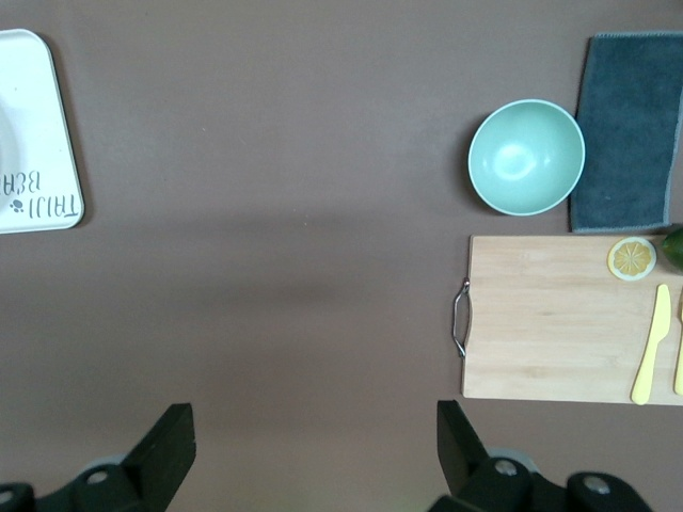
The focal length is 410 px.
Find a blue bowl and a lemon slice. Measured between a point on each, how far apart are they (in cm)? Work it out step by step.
Blue bowl: at (527, 149), depth ≈ 51.5 cm
Lemon slice: at (632, 258), depth ≈ 53.2 cm
Difference across the image ≈ 19.9 cm
Depth difference = 53.2 − 51.5 = 1.7 cm
Straight-line distance = √(difference across the image² + depth difference²) = √(19.9² + 1.7²) = 20.0 cm
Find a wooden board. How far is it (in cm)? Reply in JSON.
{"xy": [558, 330], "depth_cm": 56.2}
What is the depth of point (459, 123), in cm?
53.0
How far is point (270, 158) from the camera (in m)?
0.559
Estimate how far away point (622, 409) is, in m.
0.584
